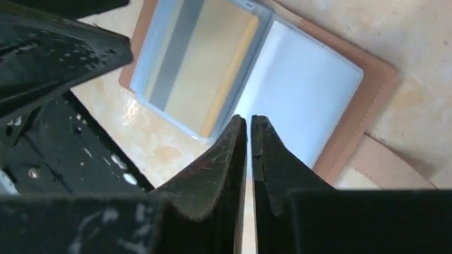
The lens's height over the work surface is 8.4 inches.
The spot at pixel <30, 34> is 4.5 inches above the work surface.
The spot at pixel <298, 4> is 0.0 inches above the work surface.
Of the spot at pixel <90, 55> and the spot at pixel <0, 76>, the spot at pixel <90, 55> is lower.
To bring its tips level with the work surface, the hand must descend 3.3 inches.
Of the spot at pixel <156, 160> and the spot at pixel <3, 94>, the spot at pixel <156, 160> is lower.
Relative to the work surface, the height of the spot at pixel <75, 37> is 4.0 inches.
